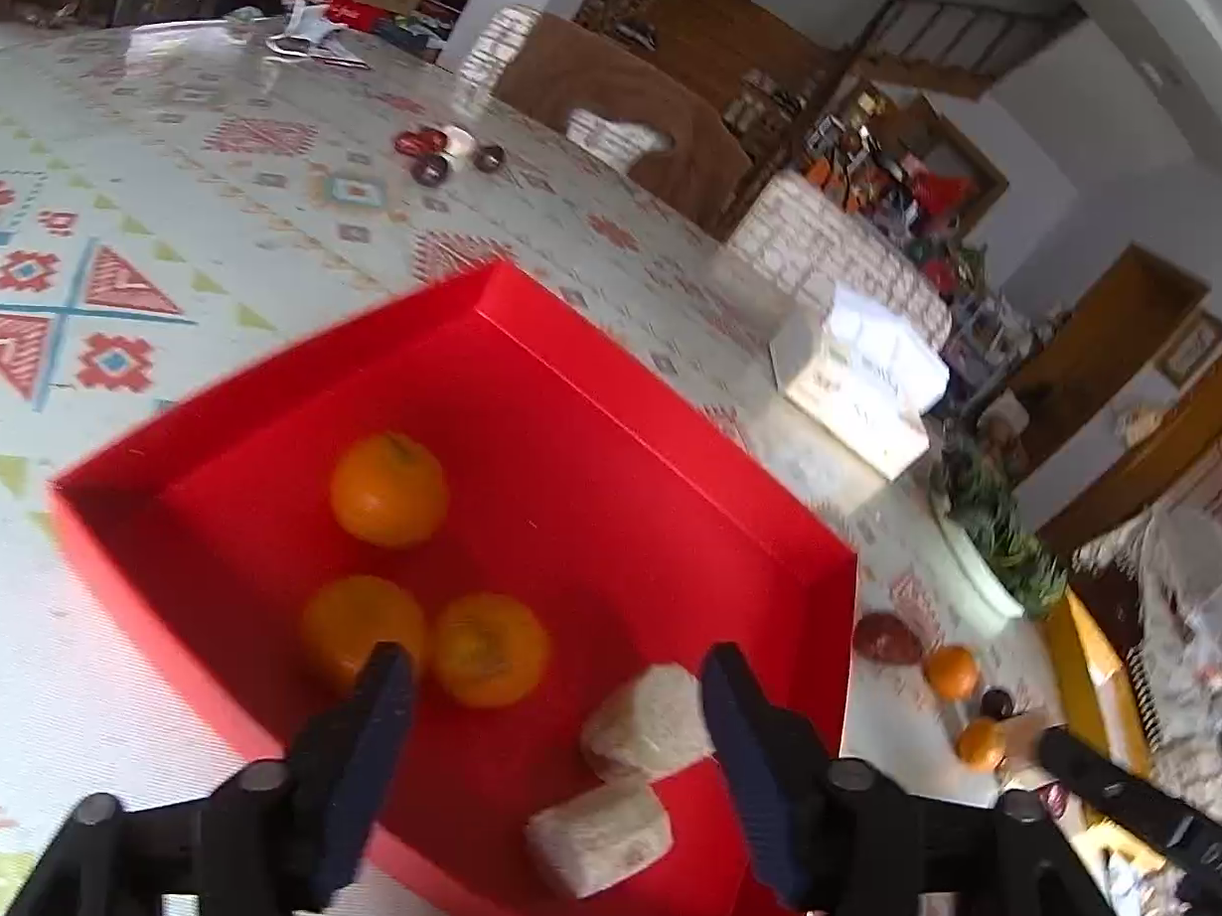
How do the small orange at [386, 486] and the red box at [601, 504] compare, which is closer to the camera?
the small orange
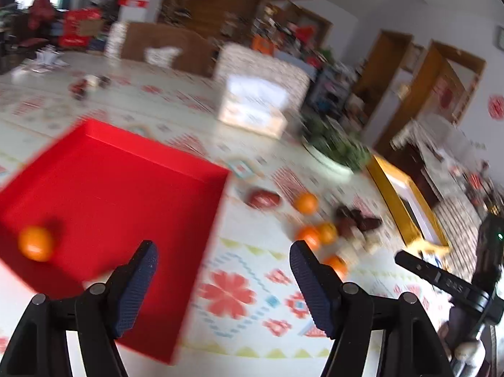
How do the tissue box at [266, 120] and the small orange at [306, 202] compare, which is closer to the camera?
the small orange
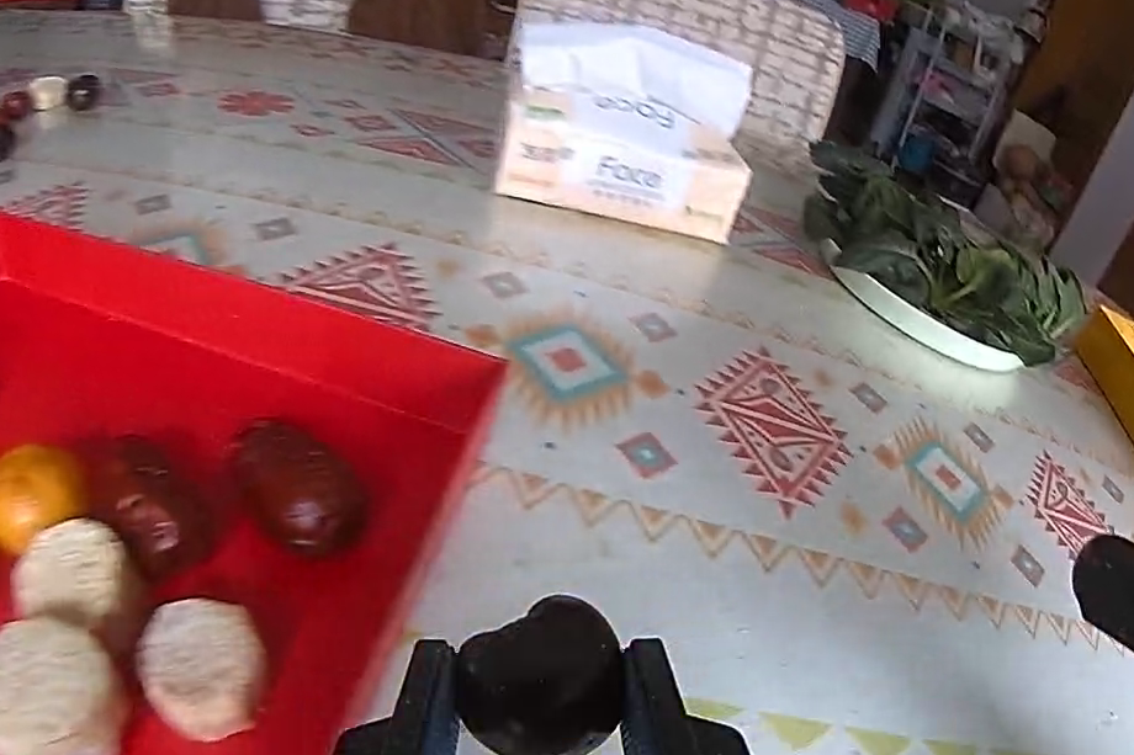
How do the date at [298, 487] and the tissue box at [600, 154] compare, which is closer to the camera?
the date
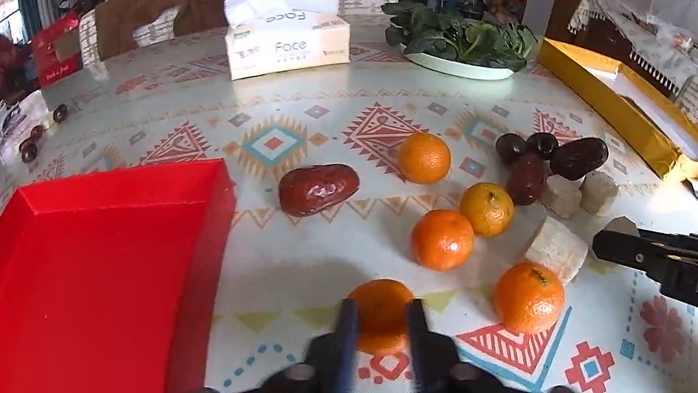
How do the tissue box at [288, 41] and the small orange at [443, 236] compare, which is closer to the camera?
the small orange
